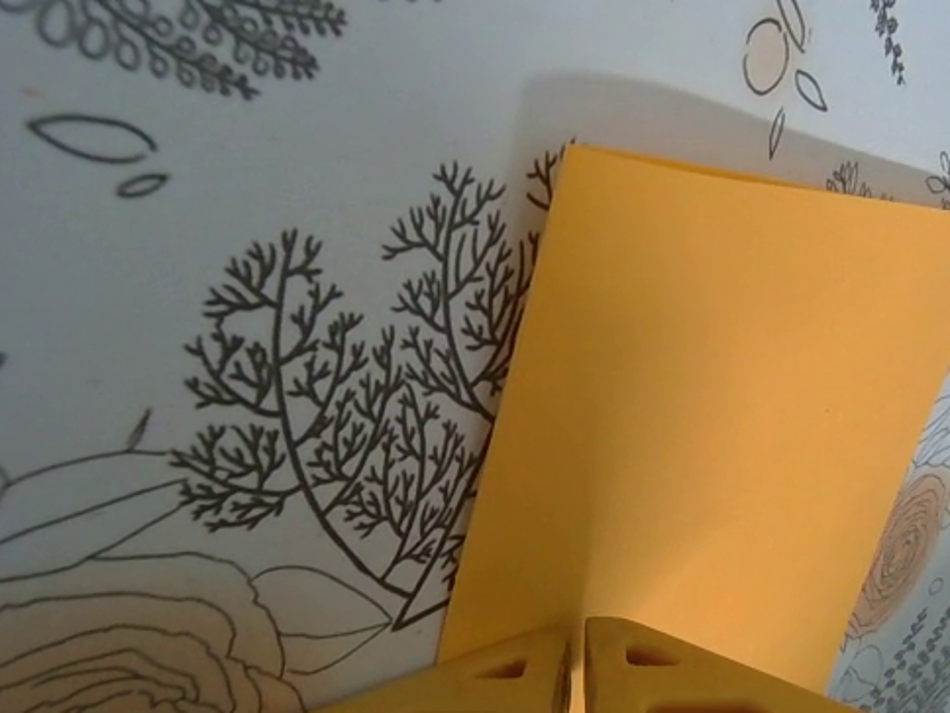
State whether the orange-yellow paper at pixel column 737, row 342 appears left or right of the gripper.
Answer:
right
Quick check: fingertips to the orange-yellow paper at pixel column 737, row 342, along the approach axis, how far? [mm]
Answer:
14 millimeters
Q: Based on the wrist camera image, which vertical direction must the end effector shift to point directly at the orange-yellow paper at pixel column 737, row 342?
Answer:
up
